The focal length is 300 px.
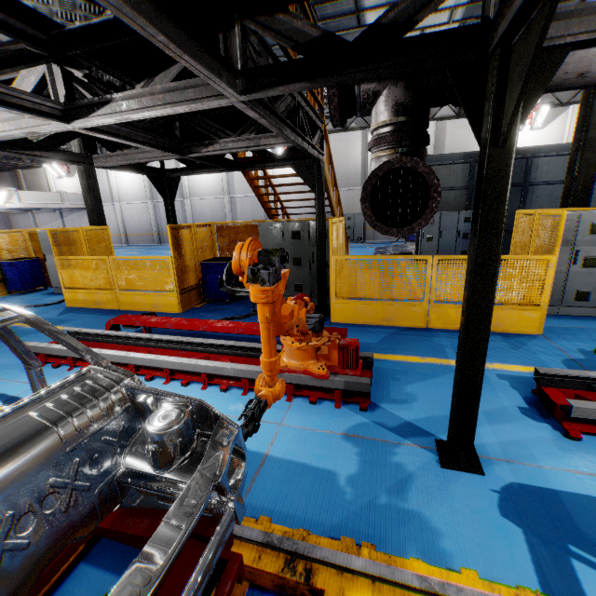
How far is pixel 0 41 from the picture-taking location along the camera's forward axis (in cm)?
303

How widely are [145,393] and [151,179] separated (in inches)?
248

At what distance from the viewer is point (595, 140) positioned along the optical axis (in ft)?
22.4

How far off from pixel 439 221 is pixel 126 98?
12.5 metres

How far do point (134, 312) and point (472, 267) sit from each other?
8.15m

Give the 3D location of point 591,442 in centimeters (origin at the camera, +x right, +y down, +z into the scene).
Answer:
(302, 149, 306)

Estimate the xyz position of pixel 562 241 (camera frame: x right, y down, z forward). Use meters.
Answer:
(5.48, -1.17, 6.17)

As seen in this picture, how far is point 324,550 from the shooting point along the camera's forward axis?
6.40ft

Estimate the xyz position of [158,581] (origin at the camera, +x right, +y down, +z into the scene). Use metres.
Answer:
(-0.58, 1.17, 1.23)

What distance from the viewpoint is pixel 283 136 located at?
4.00 metres

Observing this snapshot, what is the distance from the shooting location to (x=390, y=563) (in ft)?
6.23

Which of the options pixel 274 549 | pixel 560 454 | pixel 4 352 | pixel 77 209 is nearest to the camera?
pixel 274 549

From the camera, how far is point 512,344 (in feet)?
17.4

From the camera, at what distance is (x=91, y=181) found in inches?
436

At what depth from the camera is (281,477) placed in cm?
282

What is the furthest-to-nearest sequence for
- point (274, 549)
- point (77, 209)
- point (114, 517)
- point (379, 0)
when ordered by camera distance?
point (77, 209) > point (379, 0) > point (114, 517) > point (274, 549)

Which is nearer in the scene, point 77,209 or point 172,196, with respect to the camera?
point 172,196

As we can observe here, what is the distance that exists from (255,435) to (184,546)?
59.5 inches

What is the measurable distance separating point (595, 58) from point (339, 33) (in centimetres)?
1297

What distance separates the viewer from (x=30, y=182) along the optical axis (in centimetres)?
3162

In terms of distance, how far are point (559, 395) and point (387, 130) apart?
357cm

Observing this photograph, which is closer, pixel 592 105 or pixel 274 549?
pixel 274 549

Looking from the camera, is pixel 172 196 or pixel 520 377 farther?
pixel 172 196
